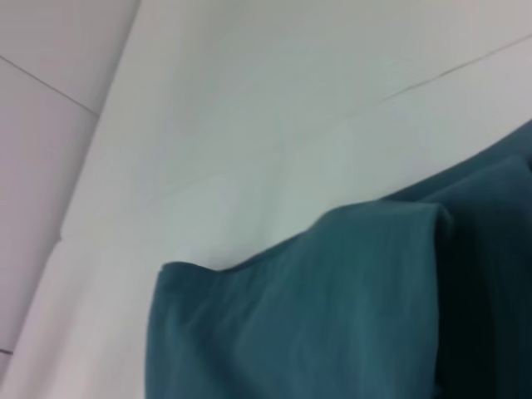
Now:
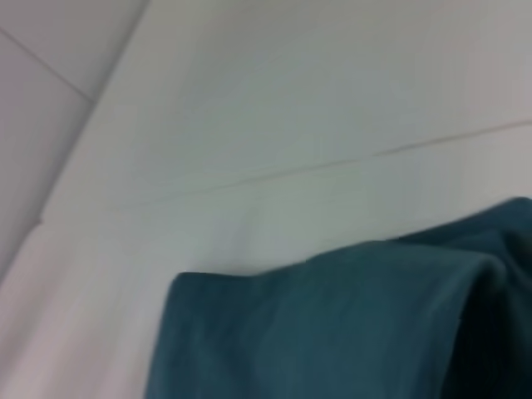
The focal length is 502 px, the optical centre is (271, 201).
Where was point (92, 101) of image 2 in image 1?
[97, 114]
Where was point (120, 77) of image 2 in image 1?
[121, 86]
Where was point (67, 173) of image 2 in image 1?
[81, 187]
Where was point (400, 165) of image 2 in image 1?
[410, 102]
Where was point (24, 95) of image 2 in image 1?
[28, 115]
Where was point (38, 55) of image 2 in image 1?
[37, 75]
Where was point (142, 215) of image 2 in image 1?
[155, 211]
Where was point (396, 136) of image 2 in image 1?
[403, 75]
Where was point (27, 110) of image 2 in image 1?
[33, 130]
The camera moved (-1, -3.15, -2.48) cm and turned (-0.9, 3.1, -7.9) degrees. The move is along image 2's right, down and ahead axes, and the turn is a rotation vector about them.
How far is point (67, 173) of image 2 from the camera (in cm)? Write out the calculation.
Same point in image 1: (81, 187)
Lens distortion: small
With the camera's turn undone = (81, 187) rotated by (0.9, -3.1, 7.9) degrees = (54, 150)
Shift in y = 150 − 173 = -23 px
Pixels from centre = 150 − 201 = -51 px
Depth = (focal length × move down − pixels from centre × move ahead) ÷ shift = (502 × (-3.15) − (-51) × (-2.48)) ÷ (-23) = (-1581.3 − 126.48) ÷ (-23) = -1707.78 ÷ (-23) = 74.3 cm
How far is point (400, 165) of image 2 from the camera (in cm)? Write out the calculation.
Same point in image 1: (410, 102)
Lens distortion: small
With the camera's turn undone = (410, 102) rotated by (0.9, -3.1, 7.9) degrees = (394, 113)
Shift in y = 113 − 165 = -52 px
Pixels from centre = 113 − 201 = -88 px
Depth = (focal length × move down − pixels from centre × move ahead) ÷ shift = (502 × (-3.15) − (-88) × (-2.48)) ÷ (-52) = (-1581.3 − 218.24) ÷ (-52) = -1799.54 ÷ (-52) = 34.6 cm
